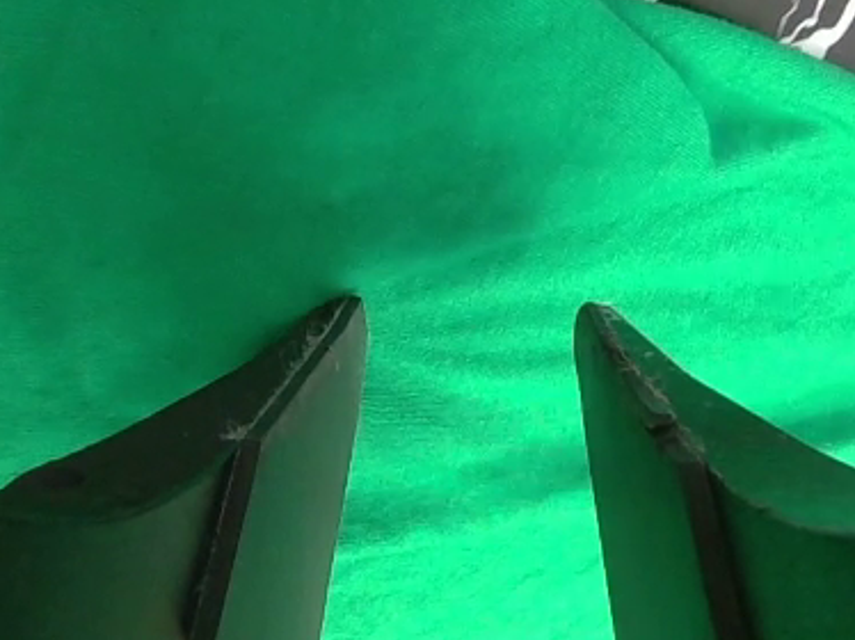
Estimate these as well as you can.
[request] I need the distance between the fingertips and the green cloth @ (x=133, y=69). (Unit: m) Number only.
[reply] 0.067
